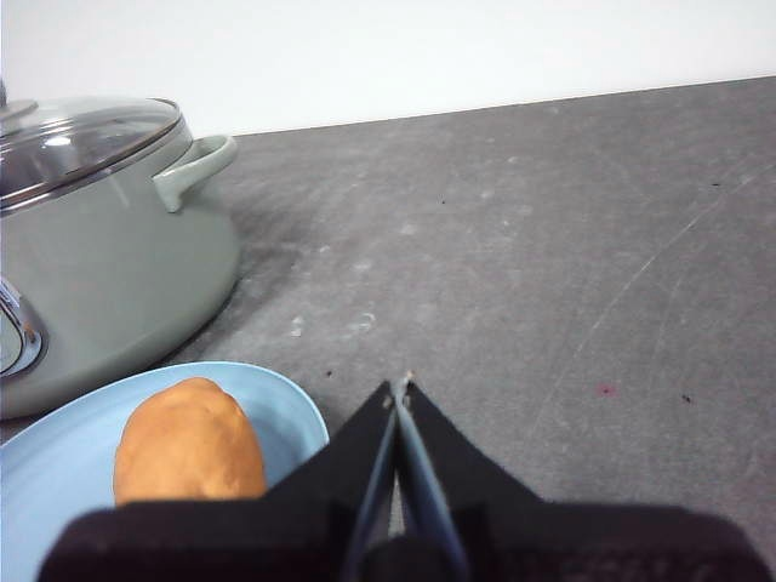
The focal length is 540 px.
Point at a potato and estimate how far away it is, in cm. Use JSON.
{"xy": [188, 443], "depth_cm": 22.4}
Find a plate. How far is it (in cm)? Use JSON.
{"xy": [72, 438], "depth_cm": 30.7}
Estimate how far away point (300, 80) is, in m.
0.764
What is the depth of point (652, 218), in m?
0.411
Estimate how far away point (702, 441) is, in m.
0.247
